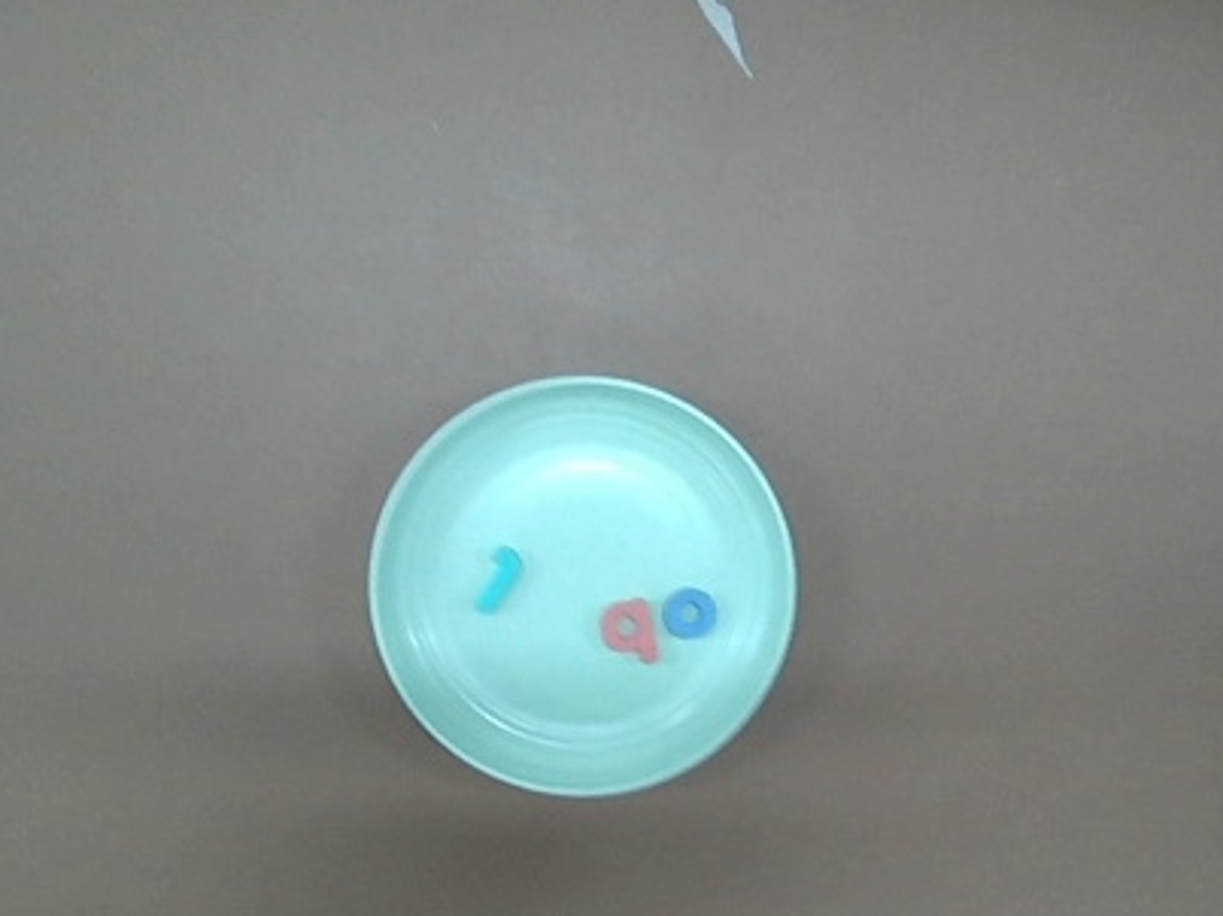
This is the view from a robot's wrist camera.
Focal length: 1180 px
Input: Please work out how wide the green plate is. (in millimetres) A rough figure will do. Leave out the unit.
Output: 200
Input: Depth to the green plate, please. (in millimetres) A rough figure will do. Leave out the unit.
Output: 564
